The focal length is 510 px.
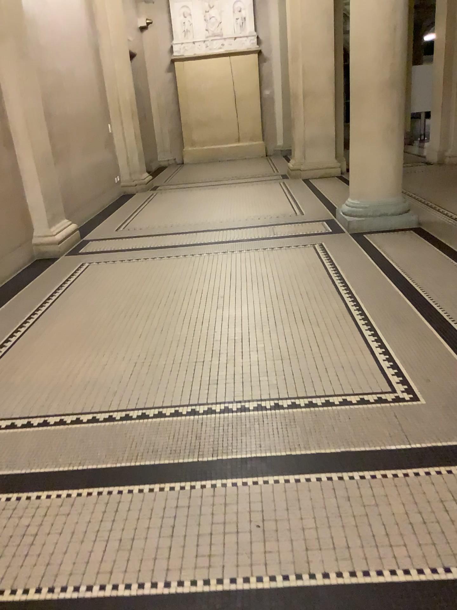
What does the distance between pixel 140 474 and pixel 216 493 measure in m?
0.33

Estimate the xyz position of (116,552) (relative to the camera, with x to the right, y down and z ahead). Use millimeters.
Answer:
(-362, 831, 1654)

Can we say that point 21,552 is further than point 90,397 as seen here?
No

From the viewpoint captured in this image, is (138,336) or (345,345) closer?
(345,345)

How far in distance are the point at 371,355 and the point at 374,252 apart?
6.55ft

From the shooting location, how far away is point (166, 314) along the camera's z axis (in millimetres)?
3570

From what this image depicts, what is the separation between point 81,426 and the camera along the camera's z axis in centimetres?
236

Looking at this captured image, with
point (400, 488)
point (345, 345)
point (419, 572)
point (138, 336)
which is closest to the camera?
point (419, 572)

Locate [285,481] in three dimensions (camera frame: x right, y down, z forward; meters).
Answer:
(0.22, 0.69, 1.90)

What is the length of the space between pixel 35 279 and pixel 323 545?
152 inches

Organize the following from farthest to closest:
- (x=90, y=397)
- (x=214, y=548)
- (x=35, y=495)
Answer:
1. (x=90, y=397)
2. (x=35, y=495)
3. (x=214, y=548)

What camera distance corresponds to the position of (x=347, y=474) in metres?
1.90

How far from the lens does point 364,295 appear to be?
3566mm

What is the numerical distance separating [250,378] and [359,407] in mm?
592

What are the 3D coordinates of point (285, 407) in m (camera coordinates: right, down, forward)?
(0.27, 0.51, 2.36)

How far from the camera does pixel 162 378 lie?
2.72 m

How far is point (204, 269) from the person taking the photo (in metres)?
4.50

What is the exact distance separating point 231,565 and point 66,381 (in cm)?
155

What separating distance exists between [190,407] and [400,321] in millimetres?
1458

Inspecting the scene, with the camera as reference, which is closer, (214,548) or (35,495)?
(214,548)

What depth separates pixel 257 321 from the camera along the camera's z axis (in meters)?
3.31

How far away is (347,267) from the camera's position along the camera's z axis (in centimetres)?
422

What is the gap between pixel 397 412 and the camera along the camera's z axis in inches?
88.2
